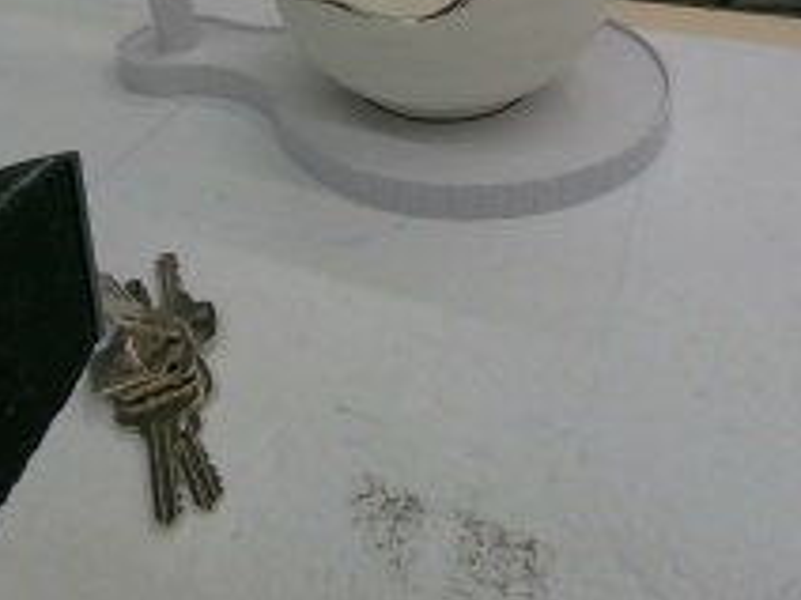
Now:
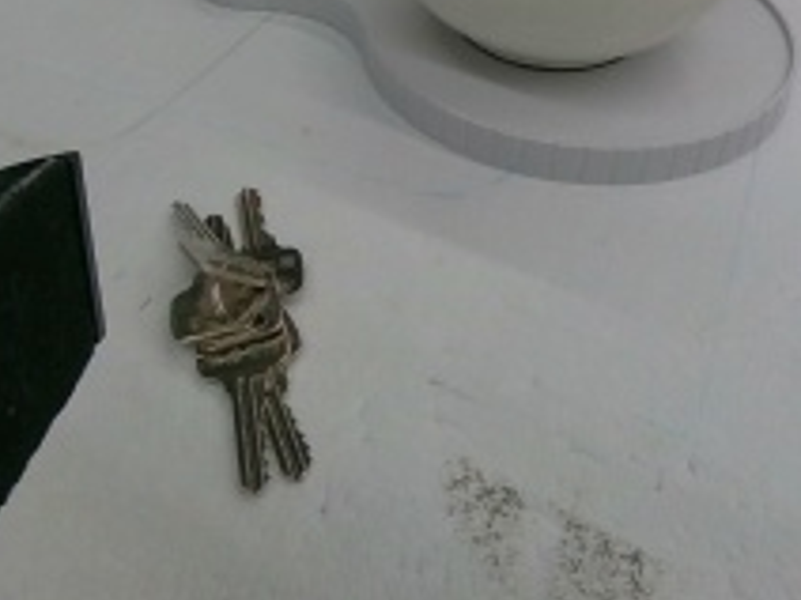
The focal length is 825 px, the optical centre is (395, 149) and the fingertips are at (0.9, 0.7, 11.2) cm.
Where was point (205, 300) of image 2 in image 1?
[122, 354]
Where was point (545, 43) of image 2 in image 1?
[435, 95]
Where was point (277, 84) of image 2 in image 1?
[195, 159]
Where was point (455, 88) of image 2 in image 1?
[357, 145]
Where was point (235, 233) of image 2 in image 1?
[153, 294]
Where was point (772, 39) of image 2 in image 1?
[648, 73]
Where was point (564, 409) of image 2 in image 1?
[463, 420]
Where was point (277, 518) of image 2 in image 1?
[191, 547]
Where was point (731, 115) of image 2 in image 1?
[611, 143]
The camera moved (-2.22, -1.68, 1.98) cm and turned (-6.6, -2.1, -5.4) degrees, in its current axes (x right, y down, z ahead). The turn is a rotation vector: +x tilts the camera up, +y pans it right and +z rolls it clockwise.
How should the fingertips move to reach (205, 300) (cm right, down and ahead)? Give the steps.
Match in image 1: (122, 354)
Lens distortion: small
Corrected for the turn = (122, 354) rotated by (6.6, 2.1, 5.4) degrees = (147, 230)
Disparity in y = 230 − 300 = -70 px
Pixels from centre = 230 − 149 = 81 px
Depth = (focal length × move down − pixels from centre × move ahead) ÷ disparity = (825 × (-1.68) − 81 × 1.98) ÷ (-70) = (-1386 − 160.38) ÷ (-70) = -1546.38 ÷ (-70) = 22.1 cm
Right of the camera = (x − centre x) × depth ÷ focal length = (205 − 395) × 22.1 ÷ 825 = -5.1 cm
Down from the camera = (y − centre y) × depth ÷ focal length = (300 − 149) × 22.1 ÷ 825 = 4.0 cm
From the fingertips = (right, down, depth) − fingertips = (-5.1, 4.0, 22.1) − (0.9, 0.7, 11.2) = (-6.0, 3.3, 10.9) cm
Is that point where the fingertips would close? no
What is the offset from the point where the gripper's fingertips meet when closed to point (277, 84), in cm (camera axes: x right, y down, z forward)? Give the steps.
Match in image 1: (195, 159)
Lens distortion: small
Corrected for the turn = (195, 159) rotated by (6.6, 2.1, 5.4) degrees = (230, 47)
Disparity in x = 230 − 277 = -47 px
Pixels from centre = 230 − 395 = -165 px
Depth = (focal length × move right − pixels from centre × move ahead) ÷ disparity = (825 × (-2.22) − (-165) × 1.98) ÷ (-47) = (-1831.5 − (-326.7)) ÷ (-47) = -1504.8 ÷ (-47) = 32.0 cm
Right of the camera = (x − centre x) × depth ÷ focal length = (277 − 395) × 32.0 ÷ 825 = -4.6 cm
Down from the camera = (y − centre y) × depth ÷ focal length = (84 − 149) × 32.0 ÷ 825 = -2.5 cm
From the fingertips = (right, down, depth) − fingertips = (-4.6, -2.5, 32.0) − (0.9, 0.7, 11.2) = (-5.5, -3.2, 20.8) cm
Is that point where the fingertips would close? no
